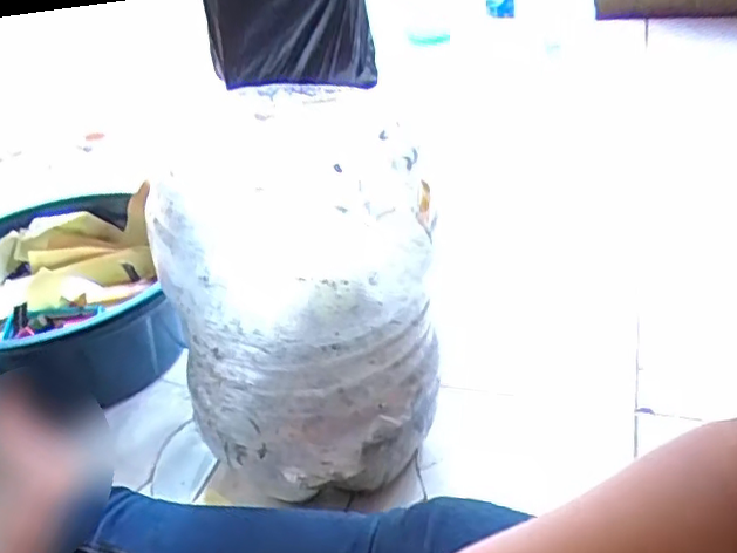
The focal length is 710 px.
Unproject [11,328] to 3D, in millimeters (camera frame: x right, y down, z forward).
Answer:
(-413, 60, 821)

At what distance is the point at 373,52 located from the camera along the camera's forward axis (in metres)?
1.557

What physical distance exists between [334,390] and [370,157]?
0.649 feet

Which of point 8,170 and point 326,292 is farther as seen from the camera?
point 8,170

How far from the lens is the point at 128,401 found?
0.845 m

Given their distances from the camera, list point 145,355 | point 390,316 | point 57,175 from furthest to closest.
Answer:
1. point 57,175
2. point 145,355
3. point 390,316

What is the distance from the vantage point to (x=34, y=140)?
173.6 cm

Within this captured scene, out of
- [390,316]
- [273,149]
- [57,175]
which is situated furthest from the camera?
[57,175]

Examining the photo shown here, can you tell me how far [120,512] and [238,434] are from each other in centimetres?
11.3

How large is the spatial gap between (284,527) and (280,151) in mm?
352

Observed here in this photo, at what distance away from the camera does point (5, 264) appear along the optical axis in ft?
3.082

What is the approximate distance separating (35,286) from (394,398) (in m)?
0.497

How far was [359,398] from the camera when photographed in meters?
0.591

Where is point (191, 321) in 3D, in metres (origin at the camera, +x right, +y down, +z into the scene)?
(-0.141, 0.036, 0.565)

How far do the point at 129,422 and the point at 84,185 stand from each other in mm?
1016

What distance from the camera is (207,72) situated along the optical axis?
1.569m

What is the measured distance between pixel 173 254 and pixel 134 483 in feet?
1.012

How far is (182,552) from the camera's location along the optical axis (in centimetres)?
53.6

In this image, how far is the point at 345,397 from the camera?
581 mm

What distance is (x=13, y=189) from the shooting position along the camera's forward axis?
1.693 metres

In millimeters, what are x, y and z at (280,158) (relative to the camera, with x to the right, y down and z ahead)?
(-87, -116, 703)

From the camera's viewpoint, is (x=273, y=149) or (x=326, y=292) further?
(x=273, y=149)
